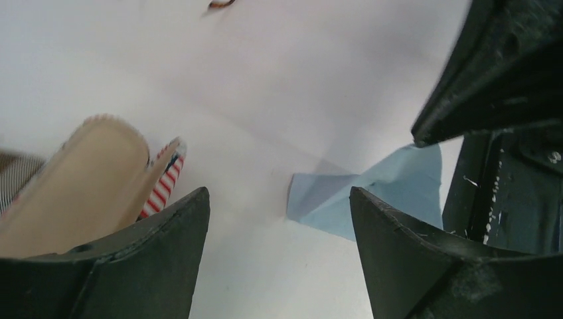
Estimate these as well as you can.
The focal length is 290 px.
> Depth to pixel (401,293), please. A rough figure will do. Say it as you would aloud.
three inches
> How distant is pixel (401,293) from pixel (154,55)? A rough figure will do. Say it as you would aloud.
fourteen inches
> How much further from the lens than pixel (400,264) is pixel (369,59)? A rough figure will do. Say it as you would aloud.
eleven inches
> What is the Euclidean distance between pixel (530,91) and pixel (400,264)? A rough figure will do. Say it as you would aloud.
four inches
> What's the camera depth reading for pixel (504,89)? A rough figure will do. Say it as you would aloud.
five inches
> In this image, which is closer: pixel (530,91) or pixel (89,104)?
pixel (530,91)
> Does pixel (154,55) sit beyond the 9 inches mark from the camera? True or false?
true
